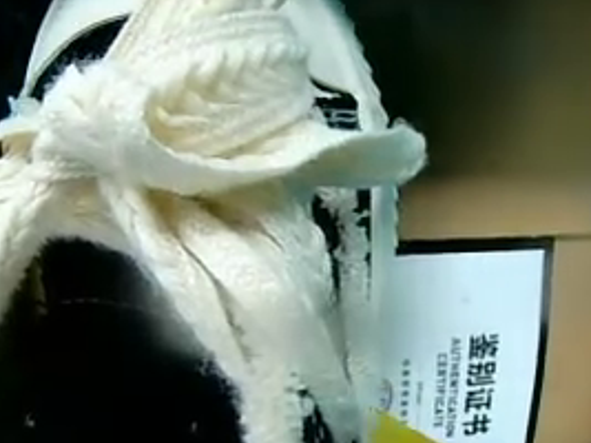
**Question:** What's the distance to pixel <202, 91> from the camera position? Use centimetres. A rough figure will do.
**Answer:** 7

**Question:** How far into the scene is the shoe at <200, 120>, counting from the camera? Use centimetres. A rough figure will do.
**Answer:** 7

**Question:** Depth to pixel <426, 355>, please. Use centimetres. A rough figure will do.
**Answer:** 18

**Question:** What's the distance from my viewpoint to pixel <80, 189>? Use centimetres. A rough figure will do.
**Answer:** 6

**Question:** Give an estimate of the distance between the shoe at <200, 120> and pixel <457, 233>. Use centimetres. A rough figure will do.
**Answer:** 13

